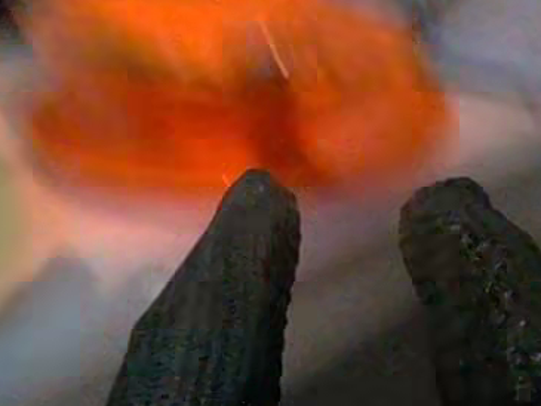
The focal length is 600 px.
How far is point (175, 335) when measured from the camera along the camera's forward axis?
66 mm

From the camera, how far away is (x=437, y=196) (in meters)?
0.096

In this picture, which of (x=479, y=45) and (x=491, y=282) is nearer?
(x=491, y=282)

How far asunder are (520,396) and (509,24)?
364mm

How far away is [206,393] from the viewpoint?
0.061 m

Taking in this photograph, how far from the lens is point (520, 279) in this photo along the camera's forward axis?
0.231ft

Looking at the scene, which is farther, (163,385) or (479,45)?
(479,45)

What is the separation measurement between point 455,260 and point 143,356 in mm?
41

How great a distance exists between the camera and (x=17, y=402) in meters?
0.159

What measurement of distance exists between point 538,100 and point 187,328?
335 millimetres

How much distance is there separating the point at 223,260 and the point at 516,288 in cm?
3.5

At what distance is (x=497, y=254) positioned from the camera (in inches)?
2.94

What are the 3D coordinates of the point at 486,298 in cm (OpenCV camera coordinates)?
(2.6, 1.1, 7.0)

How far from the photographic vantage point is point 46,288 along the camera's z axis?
193 millimetres

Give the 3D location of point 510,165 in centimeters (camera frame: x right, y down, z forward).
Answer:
(11.7, -1.8, 28.0)

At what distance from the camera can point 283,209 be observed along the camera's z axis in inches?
3.65

